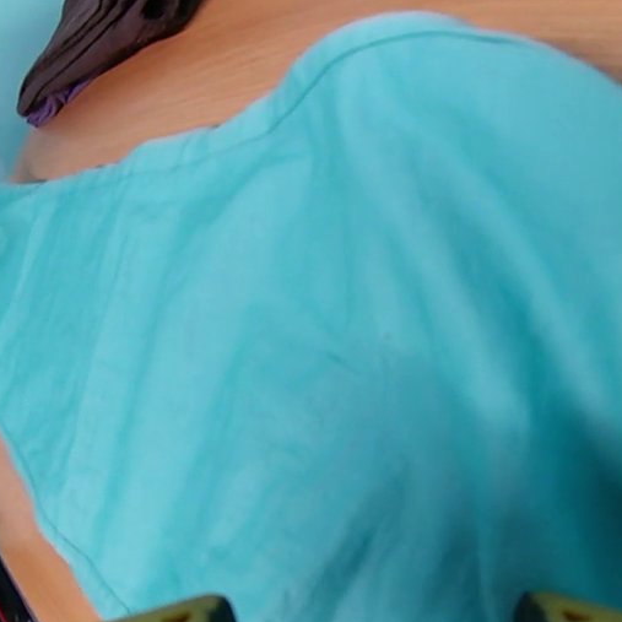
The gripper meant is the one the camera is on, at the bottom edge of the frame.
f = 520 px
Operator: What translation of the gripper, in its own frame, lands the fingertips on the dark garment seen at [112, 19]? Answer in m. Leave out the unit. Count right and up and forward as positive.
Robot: -0.189, 0.182, 0.283
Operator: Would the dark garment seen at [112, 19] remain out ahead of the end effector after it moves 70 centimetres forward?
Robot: Nope.
